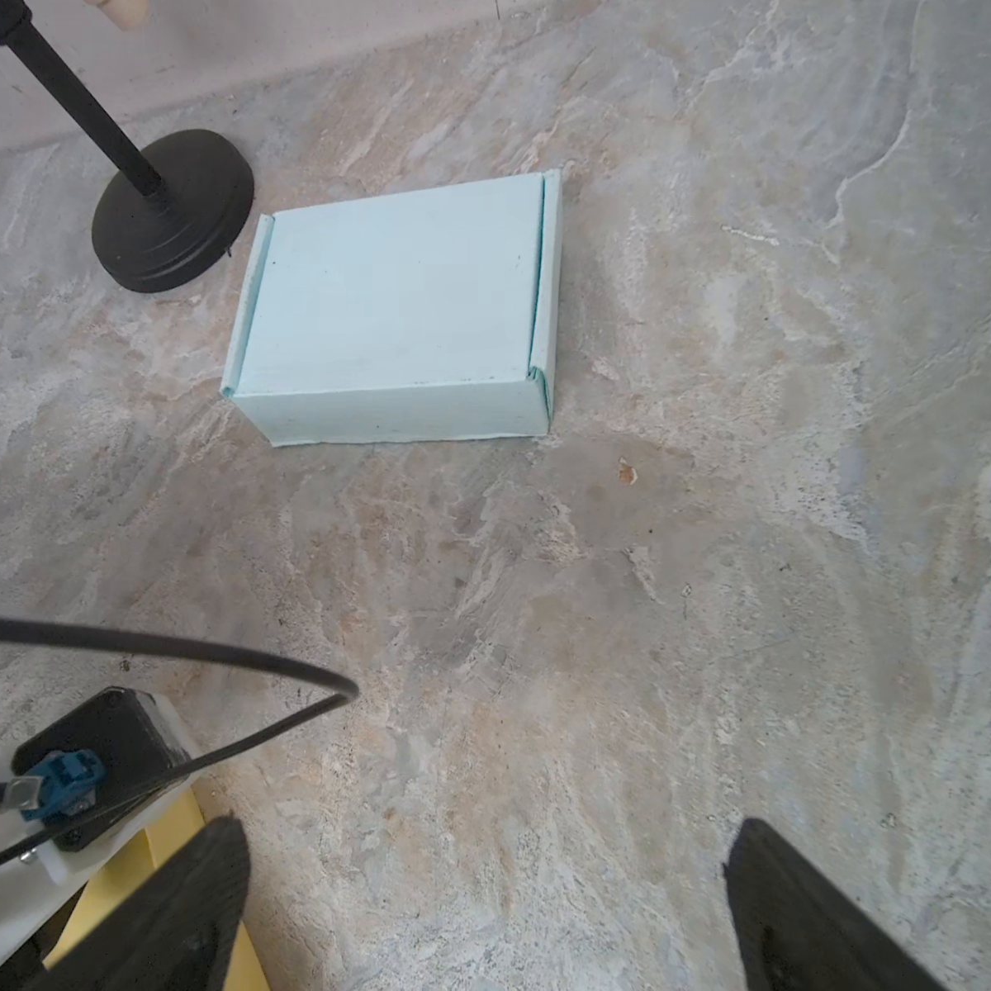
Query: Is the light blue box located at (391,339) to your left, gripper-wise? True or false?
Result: True
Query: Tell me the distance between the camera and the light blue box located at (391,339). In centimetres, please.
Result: It's about 25.1 cm away.
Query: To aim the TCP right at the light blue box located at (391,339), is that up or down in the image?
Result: Up, as the camera sees it.
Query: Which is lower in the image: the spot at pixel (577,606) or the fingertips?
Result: The fingertips are lower in the image.
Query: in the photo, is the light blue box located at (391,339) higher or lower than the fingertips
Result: In the photo, the light blue box located at (391,339) appears higher than the fingertips.
